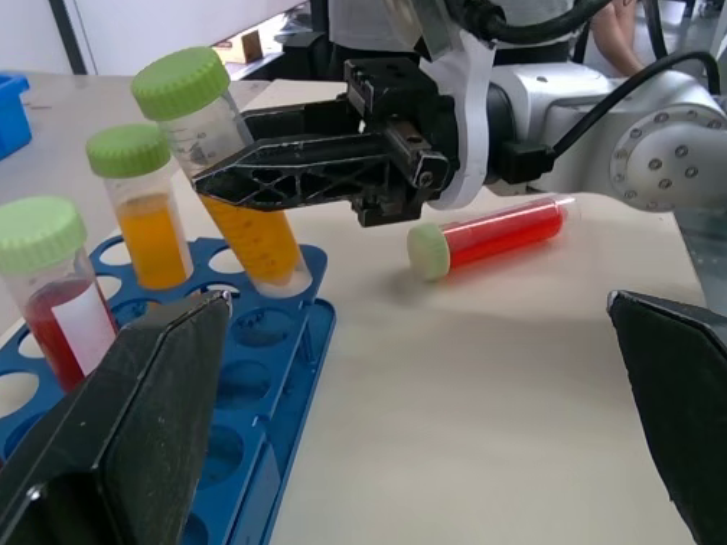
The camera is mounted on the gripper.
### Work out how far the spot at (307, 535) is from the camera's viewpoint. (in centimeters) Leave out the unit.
22.5

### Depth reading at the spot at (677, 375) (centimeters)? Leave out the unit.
8.1

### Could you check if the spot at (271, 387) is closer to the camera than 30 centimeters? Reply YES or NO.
YES

